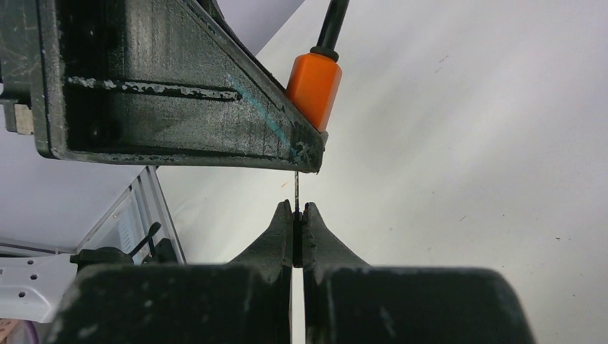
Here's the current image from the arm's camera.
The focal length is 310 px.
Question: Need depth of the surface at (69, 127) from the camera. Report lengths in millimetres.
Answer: 92 millimetres.

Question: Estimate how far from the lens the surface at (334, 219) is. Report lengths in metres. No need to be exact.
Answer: 0.37 metres.

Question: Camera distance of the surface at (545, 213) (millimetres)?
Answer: 265 millimetres.

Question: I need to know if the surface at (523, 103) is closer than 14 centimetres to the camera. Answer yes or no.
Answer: No.

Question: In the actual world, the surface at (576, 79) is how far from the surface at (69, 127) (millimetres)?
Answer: 391 millimetres.

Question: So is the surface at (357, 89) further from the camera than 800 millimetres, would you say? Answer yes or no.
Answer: No.

